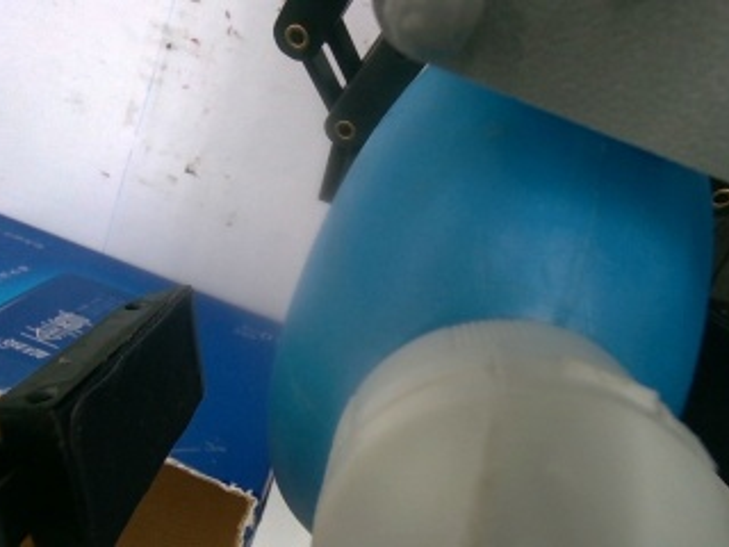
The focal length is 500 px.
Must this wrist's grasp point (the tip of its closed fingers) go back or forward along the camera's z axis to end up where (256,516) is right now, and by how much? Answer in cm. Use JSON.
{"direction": "forward", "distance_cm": 9.9}

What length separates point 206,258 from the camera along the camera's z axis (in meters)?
0.346

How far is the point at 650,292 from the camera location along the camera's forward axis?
67 mm

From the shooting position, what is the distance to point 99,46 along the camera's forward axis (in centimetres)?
31.1

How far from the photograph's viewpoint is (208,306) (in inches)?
13.24

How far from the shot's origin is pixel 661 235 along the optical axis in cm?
6.8

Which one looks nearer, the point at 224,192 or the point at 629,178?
the point at 629,178

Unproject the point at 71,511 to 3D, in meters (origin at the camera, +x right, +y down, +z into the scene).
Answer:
(-0.038, 0.031, 0.064)

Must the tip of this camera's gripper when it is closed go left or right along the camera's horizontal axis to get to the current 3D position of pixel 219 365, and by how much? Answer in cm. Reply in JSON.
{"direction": "left", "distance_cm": 9.2}

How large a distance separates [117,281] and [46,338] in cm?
8.3

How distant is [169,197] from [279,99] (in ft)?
0.326

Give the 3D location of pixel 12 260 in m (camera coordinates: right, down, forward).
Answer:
(-0.205, -0.007, 0.290)

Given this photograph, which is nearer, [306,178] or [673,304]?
[673,304]

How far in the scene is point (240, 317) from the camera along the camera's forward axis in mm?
337

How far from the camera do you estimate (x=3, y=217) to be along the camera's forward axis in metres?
0.340

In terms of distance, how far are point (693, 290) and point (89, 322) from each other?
276 mm

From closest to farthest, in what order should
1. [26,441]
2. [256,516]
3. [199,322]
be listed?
[26,441]
[256,516]
[199,322]

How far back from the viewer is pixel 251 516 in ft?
0.682

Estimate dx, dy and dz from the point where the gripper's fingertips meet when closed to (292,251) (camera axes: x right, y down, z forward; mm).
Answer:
(-61, -23, 229)

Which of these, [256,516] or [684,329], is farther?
[256,516]

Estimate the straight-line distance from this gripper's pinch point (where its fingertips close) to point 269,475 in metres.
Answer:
0.144

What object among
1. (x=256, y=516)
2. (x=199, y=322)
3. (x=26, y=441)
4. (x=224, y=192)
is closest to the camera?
(x=26, y=441)

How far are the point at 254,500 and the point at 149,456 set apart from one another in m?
0.140

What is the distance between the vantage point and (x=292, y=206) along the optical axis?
334mm

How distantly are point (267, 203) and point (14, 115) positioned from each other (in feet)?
0.569

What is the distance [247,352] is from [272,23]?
0.660 ft

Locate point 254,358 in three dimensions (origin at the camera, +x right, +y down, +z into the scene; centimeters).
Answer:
(-6.6, 5.1, 29.7)
